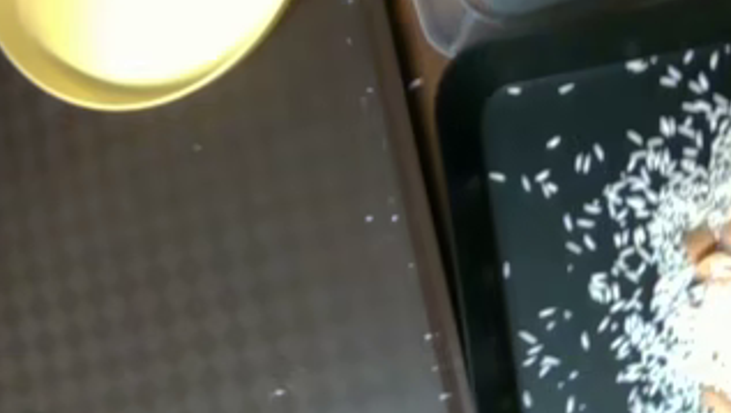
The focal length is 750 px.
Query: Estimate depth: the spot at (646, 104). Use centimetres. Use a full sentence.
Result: The distance between the lens and the spot at (646, 104) is 29.1 cm.
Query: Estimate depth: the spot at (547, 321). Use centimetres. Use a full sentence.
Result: The distance between the lens and the spot at (547, 321) is 30.1 cm.
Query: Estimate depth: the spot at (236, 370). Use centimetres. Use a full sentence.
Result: The distance between the lens and the spot at (236, 370) is 34.7 cm.
